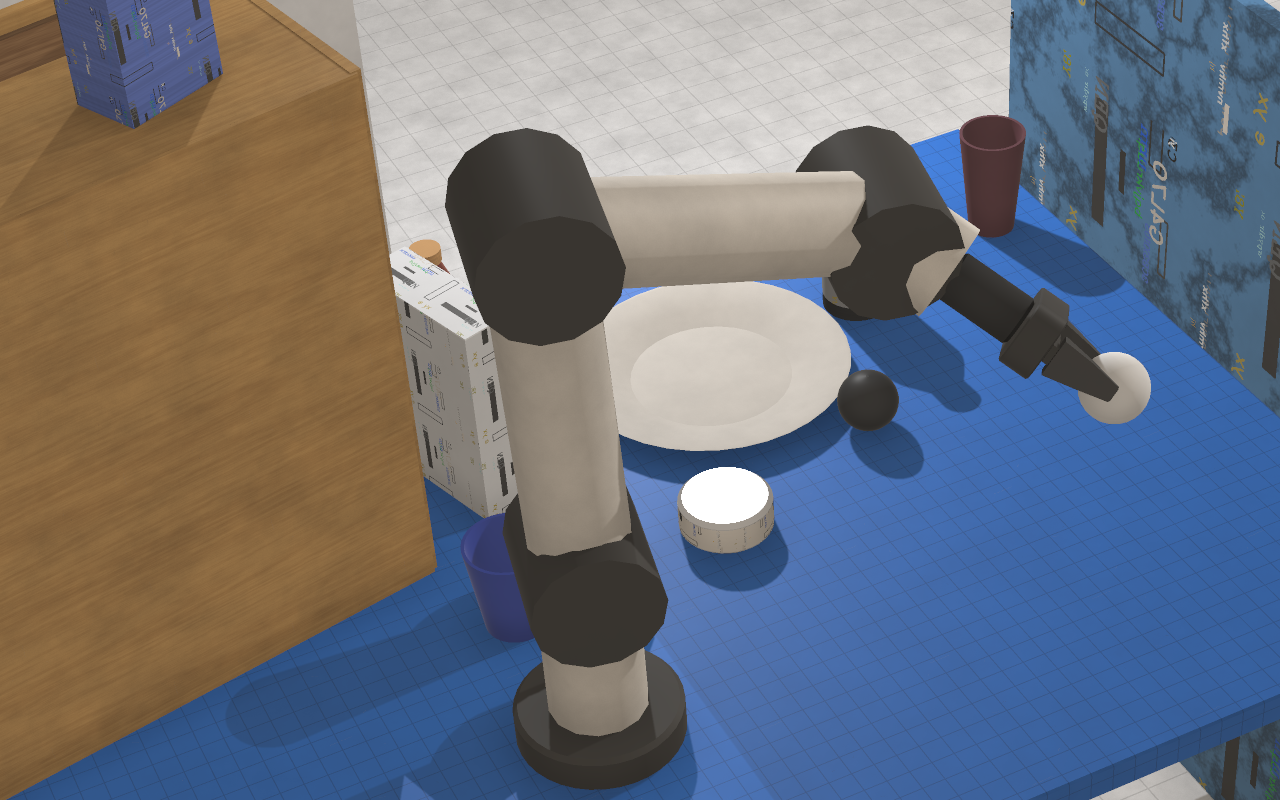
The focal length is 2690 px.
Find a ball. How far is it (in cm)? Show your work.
Position in the image: (868, 400)
Edge pixels: (837, 400), (898, 400)
Size in the image = 898 - 837 = 61 px
True size ~ 5.6 cm
Distance from the camera = focal length * true size / size in the image = 2690 * 5.6 / 61 = 247.0 cm
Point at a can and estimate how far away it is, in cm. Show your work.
Position in the image: (725, 510)
Edge pixels: (678, 510), (773, 510)
Size in the image = 773 - 678 = 95 px
True size ~ 8.3 cm
Distance from the camera = focal length * true size / size in the image = 2690 * 8.3 / 95 = 235.0 cm
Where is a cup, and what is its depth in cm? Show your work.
Position in the image: (992, 171)
Edge pixels: (992, 115), (992, 237)
Size in the image = 237 - 115 = 122 px
True size ~ 12.2 cm
Distance from the camera = focal length * true size / size in the image = 2690 * 12.2 / 122 = 269.0 cm
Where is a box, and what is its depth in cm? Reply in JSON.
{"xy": [453, 386], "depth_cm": 234.6}
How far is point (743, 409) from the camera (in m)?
2.515
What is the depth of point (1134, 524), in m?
2.357
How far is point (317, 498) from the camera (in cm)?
224.2
